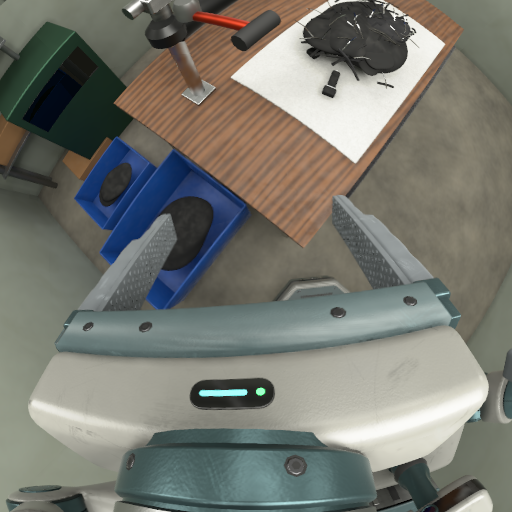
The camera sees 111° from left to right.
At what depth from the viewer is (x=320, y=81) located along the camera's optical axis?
833 millimetres

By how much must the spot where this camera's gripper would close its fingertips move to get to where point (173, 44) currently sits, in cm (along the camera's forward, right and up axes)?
(29.8, -21.0, 51.8)

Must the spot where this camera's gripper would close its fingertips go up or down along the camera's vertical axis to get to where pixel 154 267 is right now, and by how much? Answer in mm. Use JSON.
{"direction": "down", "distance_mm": 38}

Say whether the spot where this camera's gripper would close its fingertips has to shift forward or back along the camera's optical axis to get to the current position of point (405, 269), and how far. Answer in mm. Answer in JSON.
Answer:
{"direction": "back", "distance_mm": 105}

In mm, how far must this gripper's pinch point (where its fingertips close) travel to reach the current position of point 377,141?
872

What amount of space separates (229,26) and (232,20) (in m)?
0.01

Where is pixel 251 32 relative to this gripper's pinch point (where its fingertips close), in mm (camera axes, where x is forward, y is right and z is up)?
(140, -5, 363)

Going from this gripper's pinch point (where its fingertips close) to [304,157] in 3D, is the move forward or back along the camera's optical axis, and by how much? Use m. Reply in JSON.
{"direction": "forward", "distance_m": 0.650}

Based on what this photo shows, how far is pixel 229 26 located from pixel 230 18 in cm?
1.9

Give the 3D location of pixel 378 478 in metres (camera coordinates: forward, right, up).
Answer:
(0.334, 0.232, -0.422)

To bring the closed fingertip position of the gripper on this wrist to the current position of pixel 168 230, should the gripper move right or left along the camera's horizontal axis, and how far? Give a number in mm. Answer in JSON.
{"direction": "left", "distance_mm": 65}

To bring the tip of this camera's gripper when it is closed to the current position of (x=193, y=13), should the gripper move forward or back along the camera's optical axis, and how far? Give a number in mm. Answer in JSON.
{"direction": "forward", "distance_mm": 179}

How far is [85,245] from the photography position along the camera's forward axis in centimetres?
165.6

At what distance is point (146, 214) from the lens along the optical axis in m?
1.48

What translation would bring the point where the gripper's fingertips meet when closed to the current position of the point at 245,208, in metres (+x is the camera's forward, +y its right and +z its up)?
(1.054, -0.047, 0.199)

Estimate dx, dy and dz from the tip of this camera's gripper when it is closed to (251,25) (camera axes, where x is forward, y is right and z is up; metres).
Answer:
(0.137, -0.005, 0.380)

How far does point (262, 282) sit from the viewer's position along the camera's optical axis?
159.7 centimetres

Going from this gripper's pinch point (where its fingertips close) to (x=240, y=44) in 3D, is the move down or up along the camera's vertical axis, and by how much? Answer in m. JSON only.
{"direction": "up", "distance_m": 0.347}

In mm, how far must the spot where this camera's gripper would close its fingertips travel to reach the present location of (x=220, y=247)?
1250

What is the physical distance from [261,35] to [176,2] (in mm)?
228
